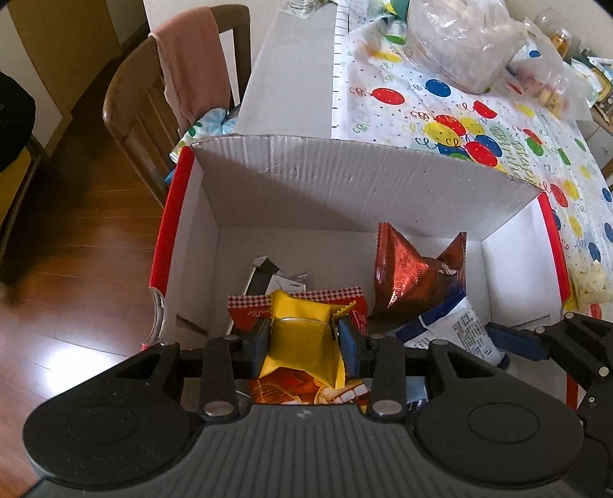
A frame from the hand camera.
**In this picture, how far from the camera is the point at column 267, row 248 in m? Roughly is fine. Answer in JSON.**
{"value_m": 0.25}

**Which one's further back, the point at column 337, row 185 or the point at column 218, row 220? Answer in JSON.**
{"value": "point at column 218, row 220"}

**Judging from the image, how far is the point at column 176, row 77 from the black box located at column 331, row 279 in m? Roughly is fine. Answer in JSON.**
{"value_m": null}

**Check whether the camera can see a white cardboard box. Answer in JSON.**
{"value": true}

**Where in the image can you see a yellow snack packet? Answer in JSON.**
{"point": [302, 340]}

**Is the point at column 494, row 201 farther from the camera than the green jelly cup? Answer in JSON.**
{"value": null}

